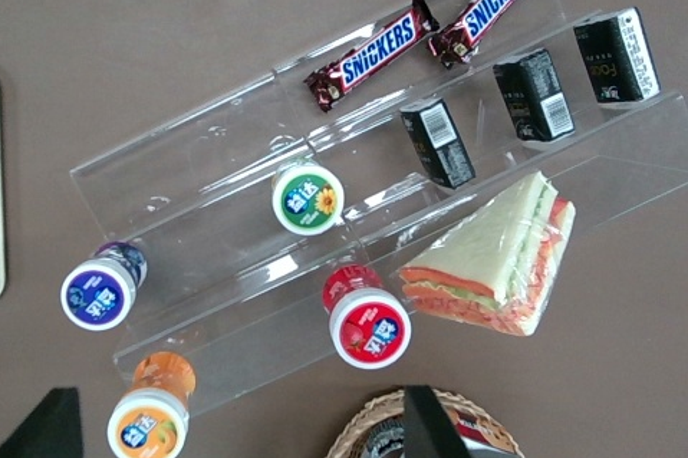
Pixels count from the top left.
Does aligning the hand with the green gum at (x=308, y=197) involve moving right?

Yep.

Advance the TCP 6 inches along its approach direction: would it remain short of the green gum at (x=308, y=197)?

Yep.

